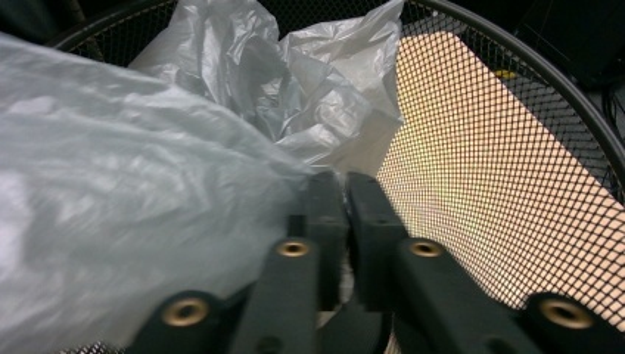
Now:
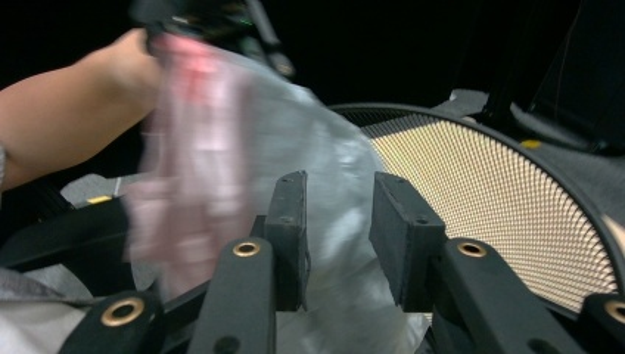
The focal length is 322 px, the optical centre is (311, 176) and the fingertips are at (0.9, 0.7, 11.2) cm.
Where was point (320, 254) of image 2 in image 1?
[60, 221]
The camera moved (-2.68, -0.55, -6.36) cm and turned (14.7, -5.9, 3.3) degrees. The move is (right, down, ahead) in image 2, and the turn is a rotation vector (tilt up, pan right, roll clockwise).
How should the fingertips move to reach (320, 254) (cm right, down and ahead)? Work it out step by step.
In image 1: (60, 221)
Lens distortion: small
With the camera's turn undone = (60, 221) rotated by (-14.7, 5.9, -3.3) degrees = (99, 318)
Disparity in x = 99 - 320 = -221 px
Pixels from centre = 99 - 311 = -212 px
Depth = (focal length * move right - pixels from centre * move ahead) / disparity = (322 * (-2.68) - (-212) * (-6.36)) / (-221) = (-862.96 - 1348.32) / (-221) = -2211.28 / (-221) = 10.0 cm
Right of the camera = (x - centre x) * depth / focal length = (320 - 311) * 10.0 / 322 = 0.3 cm
Down from the camera = (y - centre y) * depth / focal length = (254 - 176) * 10.0 / 322 = 2.4 cm
Offset = (right, down, depth) - fingertips = (0.3, 2.4, 10.0) - (0.9, 0.7, 11.2) = (-0.6, 1.7, -1.2) cm
Would the fingertips close on that exact spot? maybe
